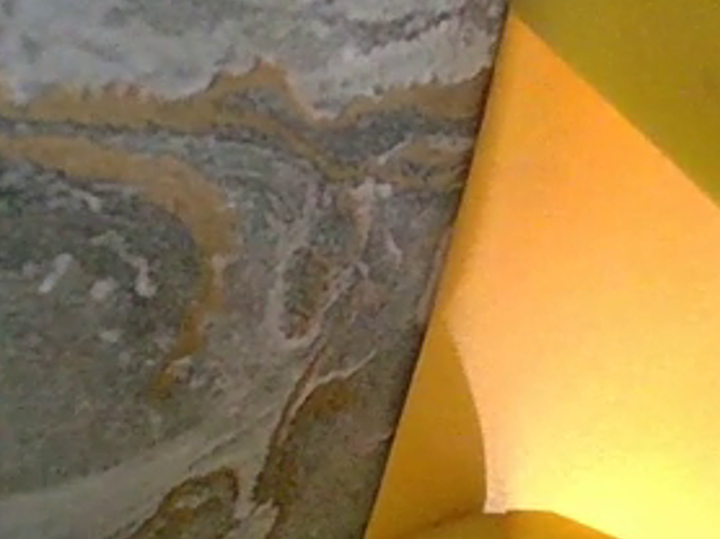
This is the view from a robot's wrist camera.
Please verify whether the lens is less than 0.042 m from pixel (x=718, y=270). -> No
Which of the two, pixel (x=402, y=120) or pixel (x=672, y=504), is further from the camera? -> Pixel (x=672, y=504)
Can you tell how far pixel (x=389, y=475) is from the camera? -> 0.082 m
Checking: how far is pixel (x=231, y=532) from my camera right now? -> 0.074 m
